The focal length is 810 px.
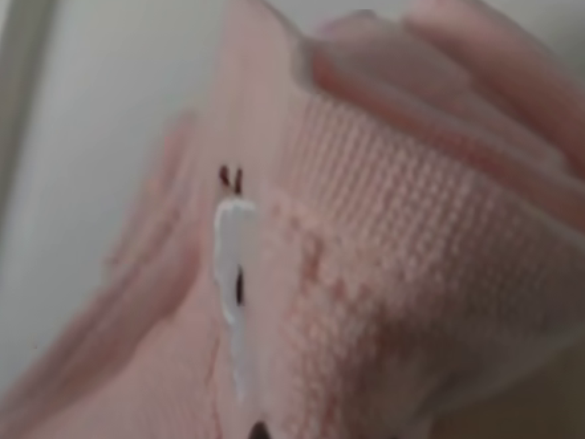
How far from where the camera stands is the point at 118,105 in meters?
0.27

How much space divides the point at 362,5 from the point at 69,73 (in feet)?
0.34

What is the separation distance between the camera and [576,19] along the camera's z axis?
226 millimetres

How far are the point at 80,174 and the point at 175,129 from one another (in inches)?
1.68

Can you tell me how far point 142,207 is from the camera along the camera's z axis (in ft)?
0.84

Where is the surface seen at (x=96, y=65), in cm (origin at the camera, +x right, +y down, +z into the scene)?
(-6.5, -5.1, 27.1)

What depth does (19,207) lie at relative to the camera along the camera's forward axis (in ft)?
0.94

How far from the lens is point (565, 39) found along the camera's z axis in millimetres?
225

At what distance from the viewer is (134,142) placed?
0.26 m

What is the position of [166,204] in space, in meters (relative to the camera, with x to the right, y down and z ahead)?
(-0.039, -0.004, 0.249)

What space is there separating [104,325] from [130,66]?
0.08m

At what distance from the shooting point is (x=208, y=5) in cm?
25.4

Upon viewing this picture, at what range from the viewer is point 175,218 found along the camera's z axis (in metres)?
0.25

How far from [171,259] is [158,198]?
0.02 m

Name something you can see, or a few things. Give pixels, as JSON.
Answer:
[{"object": "pink towel", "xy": [398, 230]}]
